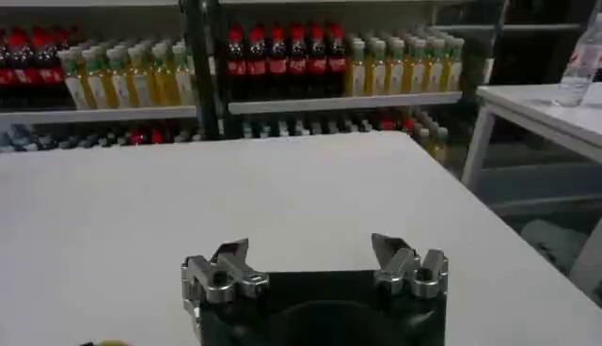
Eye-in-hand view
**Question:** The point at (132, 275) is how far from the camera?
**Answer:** 34.0cm

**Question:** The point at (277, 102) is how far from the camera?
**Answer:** 112.3cm

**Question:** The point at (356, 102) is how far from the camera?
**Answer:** 115.6cm

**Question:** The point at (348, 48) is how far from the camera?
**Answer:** 113.7cm

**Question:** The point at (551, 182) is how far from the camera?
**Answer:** 197.9cm

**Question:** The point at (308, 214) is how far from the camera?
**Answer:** 43.4cm

